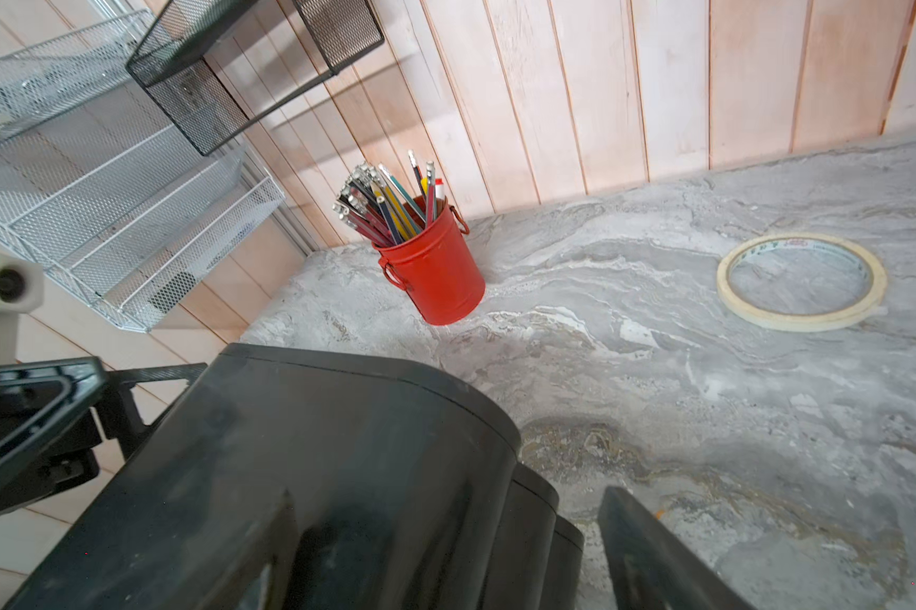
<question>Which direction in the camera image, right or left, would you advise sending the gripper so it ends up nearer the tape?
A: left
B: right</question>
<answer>B</answer>
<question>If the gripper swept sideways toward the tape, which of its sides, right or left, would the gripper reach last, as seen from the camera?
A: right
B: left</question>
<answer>A</answer>
